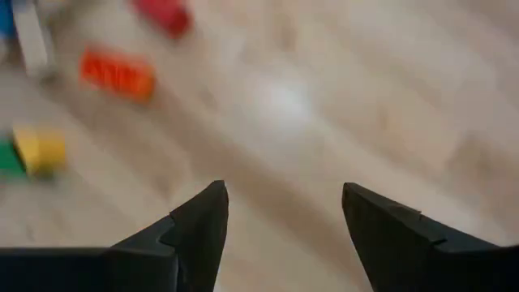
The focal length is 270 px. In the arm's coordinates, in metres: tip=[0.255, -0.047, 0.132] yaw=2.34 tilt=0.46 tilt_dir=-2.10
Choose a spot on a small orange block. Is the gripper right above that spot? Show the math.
Small orange block: at (117, 72)
Going straight down, the gripper lands at: (295, 180)
Offset right in the image: about -0.168 m
Offset up in the image: about 0.103 m
Image right, in the arm's axes = (cos(yaw), sin(yaw)) = (cos(2.34), sin(2.34)) = (-0.696, 0.718)
Image up, in the arm's axes = (-sin(yaw), cos(yaw)) = (-0.718, -0.696)
Move = offset right * image right + offset up * image up = -0.168 * (-0.696, 0.718) + 0.103 * (-0.718, -0.696) = (0.043, -0.192) m
Goal = tip + move = (0.255, -0.047) + (0.043, -0.192) = (0.298, -0.239) m
Length of the move = sqrt(0.043^2 + (-0.192)^2) = 0.197 m
Lined up (within 0.02 m)? 0.197 >= 0.02, so no
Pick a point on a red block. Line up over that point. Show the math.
Red block: at (166, 11)
Going straight down, the gripper lands at: (295, 180)
Offset right in the image: about -0.116 m
Offset up in the image: about 0.154 m
Image right, in the arm's axes = (cos(yaw), sin(yaw)) = (cos(2.34), sin(2.34)) = (-0.696, 0.718)
Image up, in the arm's axes = (-sin(yaw), cos(yaw)) = (-0.718, -0.696)
Move = offset right * image right + offset up * image up = -0.116 * (-0.696, 0.718) + 0.154 * (-0.718, -0.696) = (-0.030, -0.190) m
Goal = tip + move = (0.255, -0.047) + (-0.030, -0.190) = (0.225, -0.237) m
Length of the move = sqrt((-0.030)^2 + (-0.190)^2) = 0.192 m
Lined up to begin with (within 0.02 m)? 0.192 >= 0.02, so no
